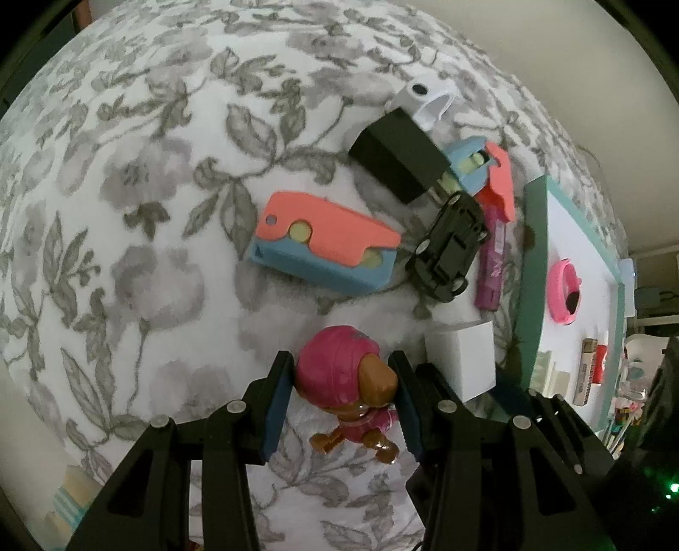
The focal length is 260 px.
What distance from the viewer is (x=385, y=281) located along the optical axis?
0.420ft

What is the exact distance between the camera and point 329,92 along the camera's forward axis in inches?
5.98

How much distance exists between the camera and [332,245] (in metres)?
0.122

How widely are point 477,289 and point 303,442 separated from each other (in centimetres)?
14.9

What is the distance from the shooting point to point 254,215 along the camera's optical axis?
13.3 cm

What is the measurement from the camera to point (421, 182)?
0.132 meters

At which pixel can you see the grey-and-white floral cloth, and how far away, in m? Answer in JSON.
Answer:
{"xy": [140, 204], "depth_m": 0.116}

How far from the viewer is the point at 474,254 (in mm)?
141

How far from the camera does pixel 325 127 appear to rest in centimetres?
14.8

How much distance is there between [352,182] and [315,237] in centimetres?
5.4

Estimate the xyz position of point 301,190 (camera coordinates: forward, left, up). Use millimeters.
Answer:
(141, 21, 58)

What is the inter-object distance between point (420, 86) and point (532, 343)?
187 mm

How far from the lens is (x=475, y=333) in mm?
128

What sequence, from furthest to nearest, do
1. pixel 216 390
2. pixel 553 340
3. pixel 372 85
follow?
1. pixel 553 340
2. pixel 372 85
3. pixel 216 390

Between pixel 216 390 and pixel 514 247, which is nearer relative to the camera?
pixel 216 390

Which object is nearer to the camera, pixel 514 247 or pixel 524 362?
pixel 524 362

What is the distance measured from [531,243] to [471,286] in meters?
0.079

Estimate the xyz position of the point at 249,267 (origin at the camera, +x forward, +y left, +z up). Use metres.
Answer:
(0.130, 0.046, 0.012)
